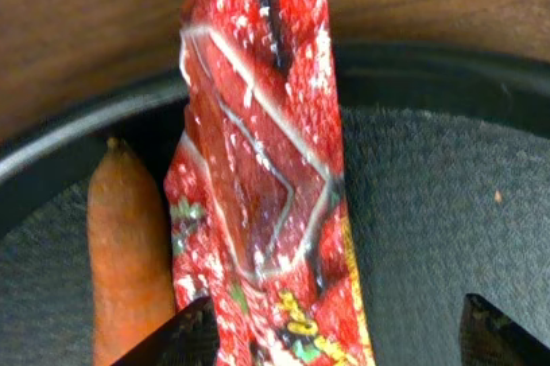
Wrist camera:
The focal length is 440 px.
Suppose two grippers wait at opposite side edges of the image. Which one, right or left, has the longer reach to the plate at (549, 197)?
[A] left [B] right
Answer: A
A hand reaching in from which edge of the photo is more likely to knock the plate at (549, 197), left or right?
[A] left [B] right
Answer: B
